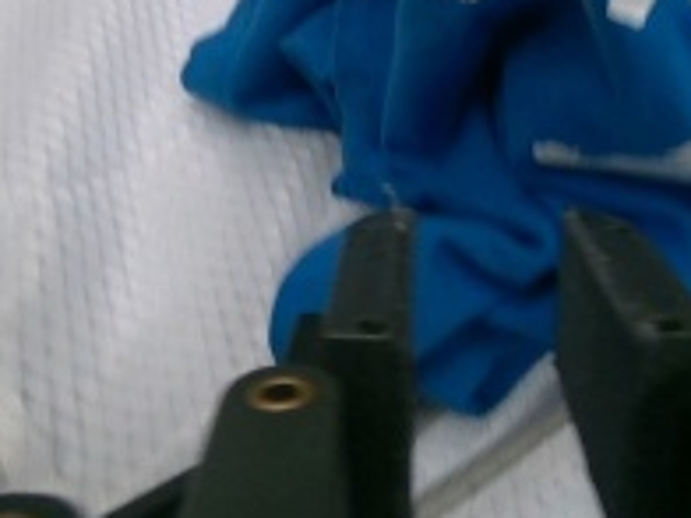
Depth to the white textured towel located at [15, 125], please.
23.6 centimetres.
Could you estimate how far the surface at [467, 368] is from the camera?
17.3 centimetres.
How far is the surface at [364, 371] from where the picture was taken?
7.5 centimetres.
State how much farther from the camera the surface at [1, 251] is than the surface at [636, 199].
3.6 centimetres.
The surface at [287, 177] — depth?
22.5 centimetres.
